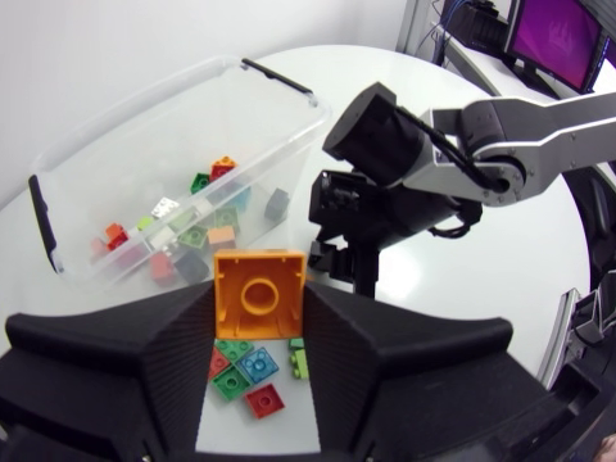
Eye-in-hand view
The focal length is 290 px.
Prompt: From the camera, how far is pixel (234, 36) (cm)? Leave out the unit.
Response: 56.0

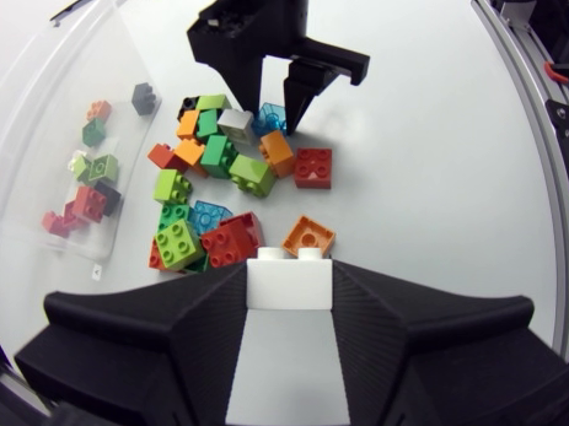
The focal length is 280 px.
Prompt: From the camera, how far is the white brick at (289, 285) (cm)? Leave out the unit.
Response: 10.0

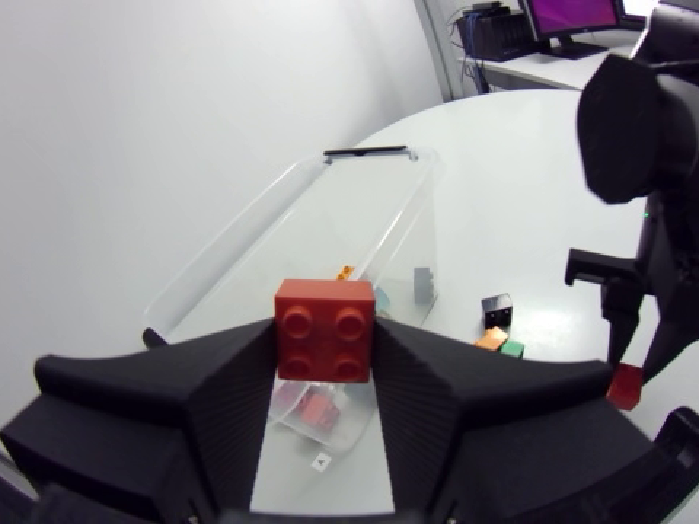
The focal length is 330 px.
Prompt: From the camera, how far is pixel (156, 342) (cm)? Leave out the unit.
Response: 21.5

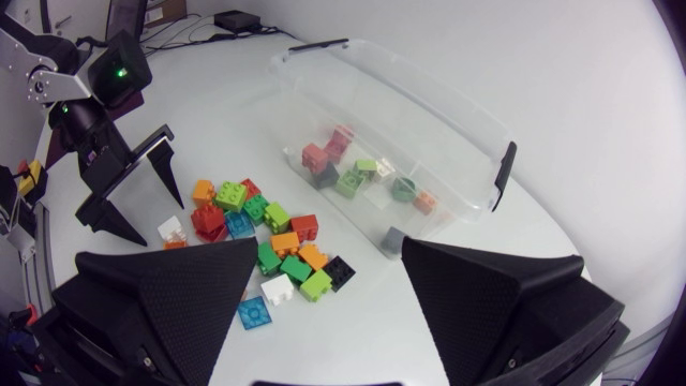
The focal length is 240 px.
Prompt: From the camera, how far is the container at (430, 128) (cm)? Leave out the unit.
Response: 33.4

